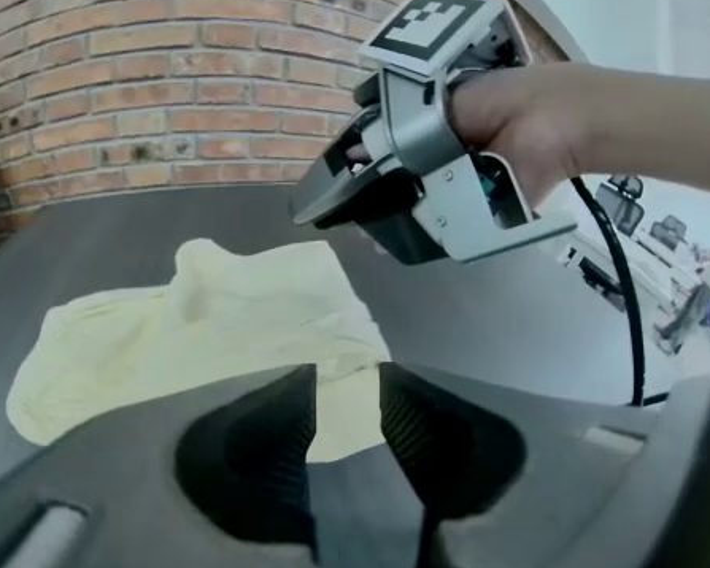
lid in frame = no
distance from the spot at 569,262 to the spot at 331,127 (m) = 1.790
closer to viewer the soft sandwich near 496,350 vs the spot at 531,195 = no soft sandwich in this image
